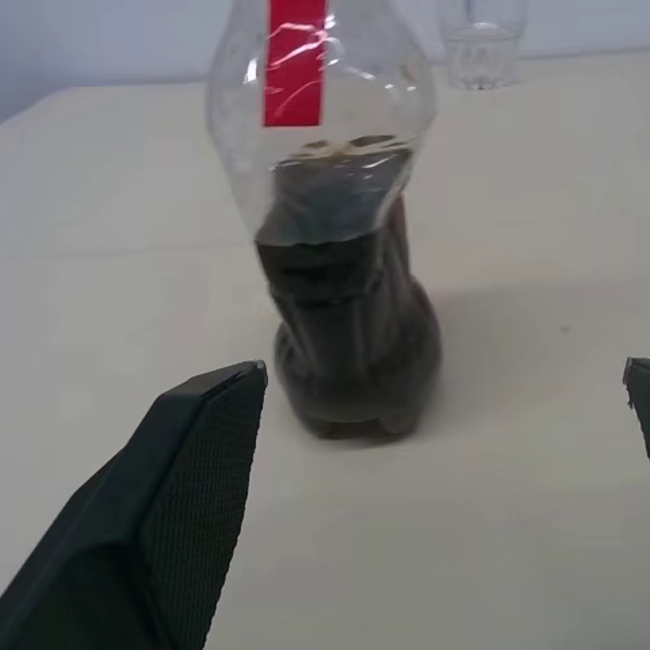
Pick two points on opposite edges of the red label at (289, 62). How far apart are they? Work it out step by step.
Actual span ≈ 1.3 cm
Endpoints: (267, 61), (323, 65)
Apparent span = sqrt((323 - 267)^2 + (65 - 61)^2) = 56 px
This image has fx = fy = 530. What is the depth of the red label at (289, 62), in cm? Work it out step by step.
Distance = focal length * actual span / apparent span = 530 * 1.3 / 56 = 12.3 cm
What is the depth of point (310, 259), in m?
0.14
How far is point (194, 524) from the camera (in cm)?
6.8
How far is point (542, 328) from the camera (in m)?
0.22
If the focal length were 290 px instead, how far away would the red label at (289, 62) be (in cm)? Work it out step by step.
Distance = focal length * actual span / apparent span = 290 * 1.3 / 56 = 6.7 cm
